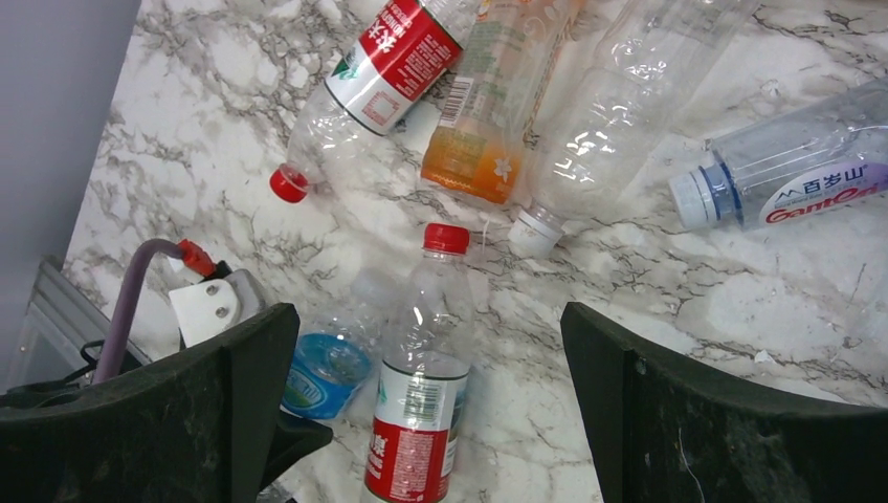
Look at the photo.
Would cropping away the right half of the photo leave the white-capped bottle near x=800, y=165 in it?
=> no
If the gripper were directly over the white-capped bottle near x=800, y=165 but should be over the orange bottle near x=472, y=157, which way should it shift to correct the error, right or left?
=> left
